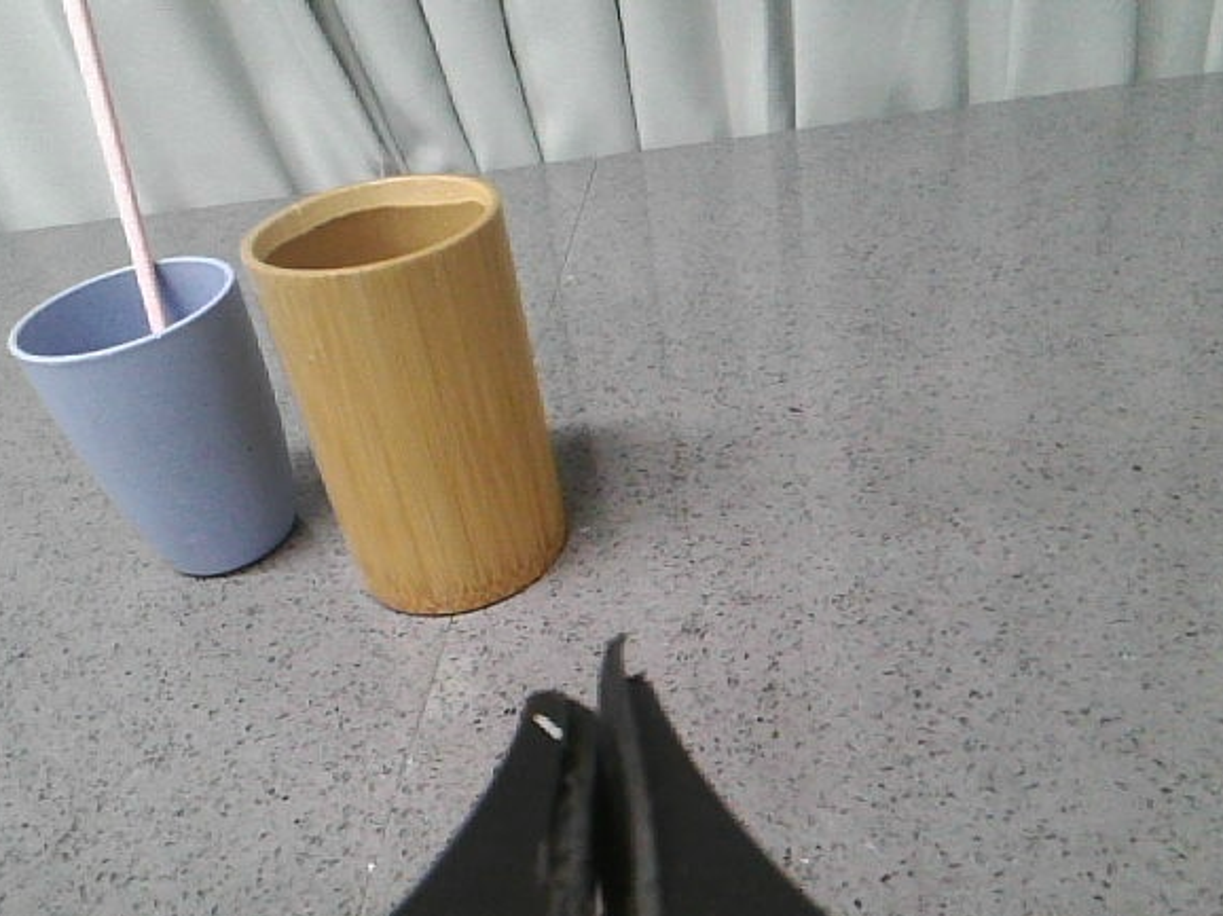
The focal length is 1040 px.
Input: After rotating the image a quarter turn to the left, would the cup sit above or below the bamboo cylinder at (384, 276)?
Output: Below.
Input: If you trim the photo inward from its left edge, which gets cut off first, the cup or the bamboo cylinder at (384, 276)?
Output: The cup.
